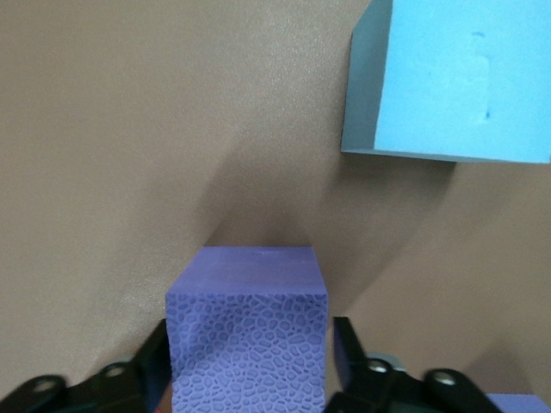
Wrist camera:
closer to camera (point (156, 126) vs point (254, 399)): Point (254, 399)
point (64, 92) distance to camera: 16.5 cm
the purple block at (248, 330) depth value: 11.9 cm
lens-to-point (384, 67) distance: 10.9 cm
viewer distance to point (536, 377): 19.1 cm
sensor-to-point (373, 79) distance: 12.0 cm
